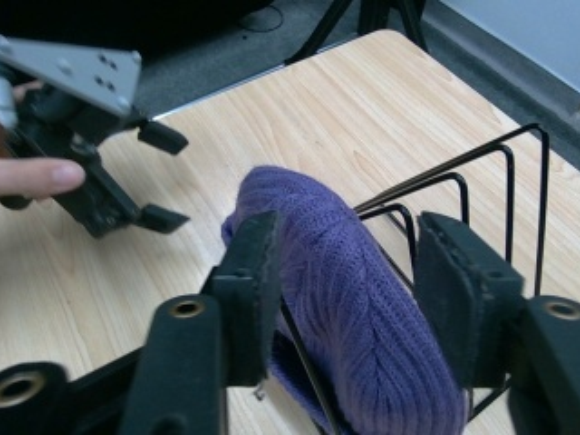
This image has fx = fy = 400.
Input: please estimate depth for the purple knitted beanie at (357, 307)
Output: 14.2 cm.
Input: How far away from the viewer does the spot at (548, 96) sit?
Output: 128.6 cm.
Input: Give the depth of the spot at (486, 287) relative to the camera.
Output: 6.9 cm.
Input: What's the range from the camera to the spot at (281, 78)?
Output: 48.2 cm.
Input: Pick the farther one: the spot at (430, 372) or the spot at (408, 131).
Output: The spot at (408, 131).
Input: How far from the camera would you say the spot at (426, 66) is?
Output: 48.5 cm.
